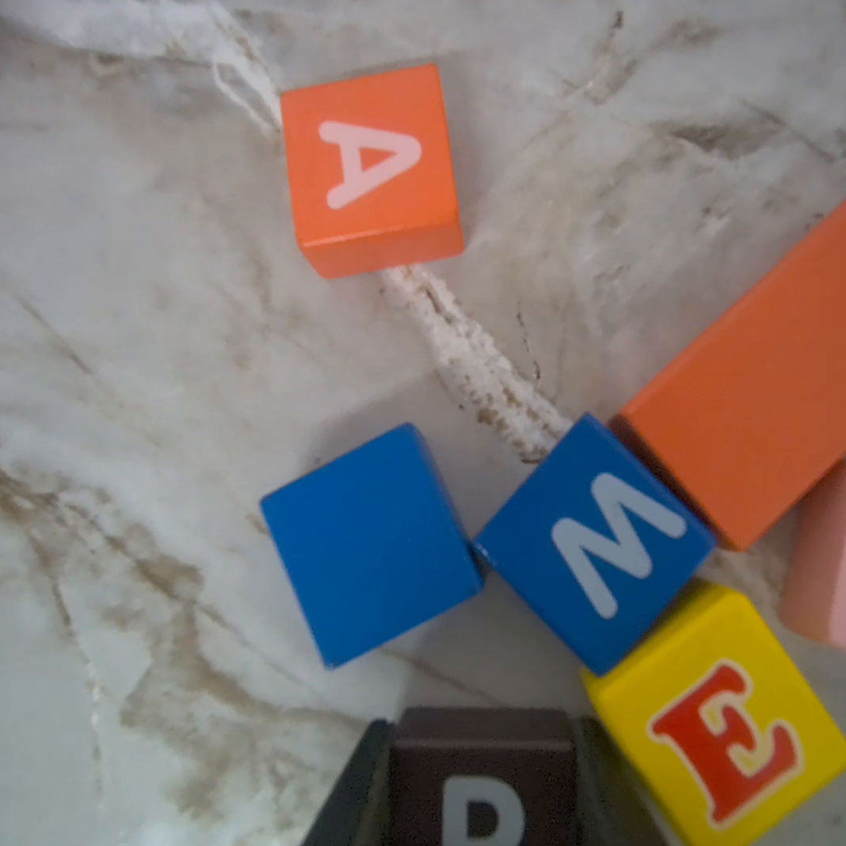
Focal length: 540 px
**Question:** If the arm must grab whichever item is horizontally nearer the right edge of the image, which does it take, the orange-red block at pixel (364, 130) or the cube at pixel (593, 540)?
A: the orange-red block
B: the cube
**Answer:** B

**Question:** If this photo were cropped to just its left half, would most of the cube at pixel (593, 540) survive the crop?
A: no
B: yes
**Answer:** A

